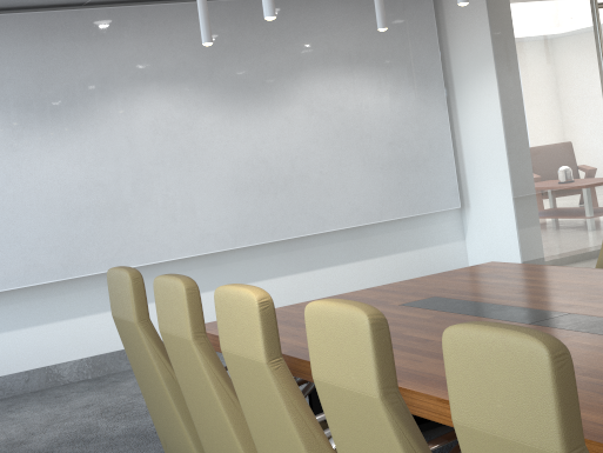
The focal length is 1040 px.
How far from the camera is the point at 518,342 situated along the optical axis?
238 centimetres

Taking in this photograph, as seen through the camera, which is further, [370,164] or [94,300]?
[370,164]

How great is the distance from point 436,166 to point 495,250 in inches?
43.7

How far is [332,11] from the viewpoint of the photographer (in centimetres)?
1082

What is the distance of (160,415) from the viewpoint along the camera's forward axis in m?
5.53

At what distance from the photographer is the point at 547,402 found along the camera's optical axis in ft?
7.61

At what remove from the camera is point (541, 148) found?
33.8 feet

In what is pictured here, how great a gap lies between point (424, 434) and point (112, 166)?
4.52 m

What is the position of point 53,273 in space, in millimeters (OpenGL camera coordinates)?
(-2259, -423, -9612)

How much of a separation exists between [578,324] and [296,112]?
6164 millimetres

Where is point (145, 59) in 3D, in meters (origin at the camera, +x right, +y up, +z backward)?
(-1.50, 1.60, -9.96)

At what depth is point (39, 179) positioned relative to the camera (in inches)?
376

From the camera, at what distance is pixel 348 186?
35.8 feet

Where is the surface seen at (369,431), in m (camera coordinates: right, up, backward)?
(0.21, -0.61, -3.18)

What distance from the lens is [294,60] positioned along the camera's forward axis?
1064 centimetres

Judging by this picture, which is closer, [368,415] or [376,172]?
[368,415]

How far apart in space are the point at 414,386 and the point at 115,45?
21.4ft

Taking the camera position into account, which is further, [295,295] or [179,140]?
[295,295]

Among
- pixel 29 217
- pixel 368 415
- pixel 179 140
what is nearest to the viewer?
pixel 368 415

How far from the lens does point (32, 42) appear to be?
949cm

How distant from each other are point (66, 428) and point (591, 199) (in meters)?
5.14

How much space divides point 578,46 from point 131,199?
4443 mm

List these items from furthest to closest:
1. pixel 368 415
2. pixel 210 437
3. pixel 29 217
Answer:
1. pixel 29 217
2. pixel 210 437
3. pixel 368 415
